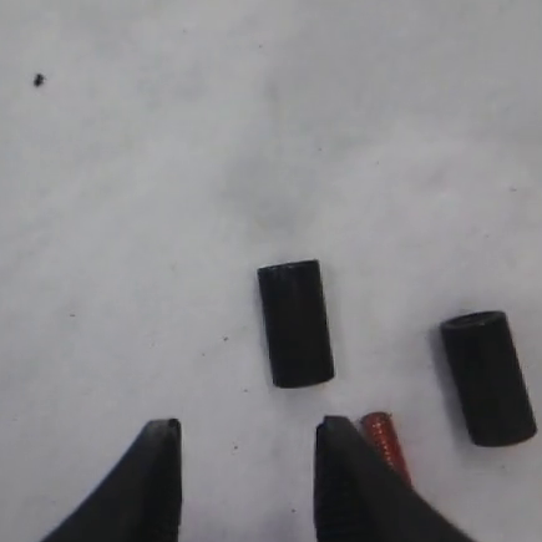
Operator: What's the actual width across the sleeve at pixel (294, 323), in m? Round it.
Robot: Around 0.02 metres, I'd say.
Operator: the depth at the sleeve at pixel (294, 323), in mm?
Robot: Maybe 173 millimetres.
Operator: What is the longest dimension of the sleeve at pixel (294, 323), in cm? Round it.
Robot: Around 4 centimetres long.
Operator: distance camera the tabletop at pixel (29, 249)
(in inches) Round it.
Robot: Depth: 7 inches.
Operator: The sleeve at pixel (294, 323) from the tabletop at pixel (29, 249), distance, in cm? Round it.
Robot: Just about 8 centimetres.
